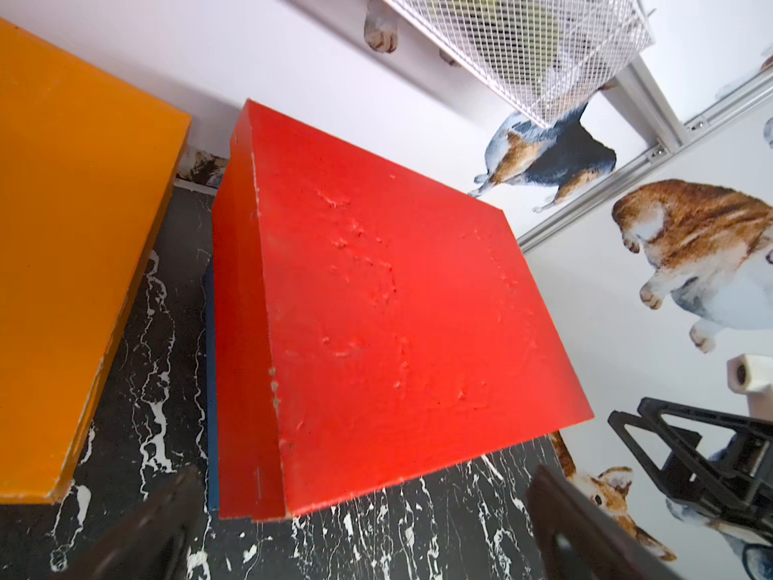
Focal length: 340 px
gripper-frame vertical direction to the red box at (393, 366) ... Down
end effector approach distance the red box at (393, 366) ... 10.1 cm
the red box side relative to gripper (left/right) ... Right
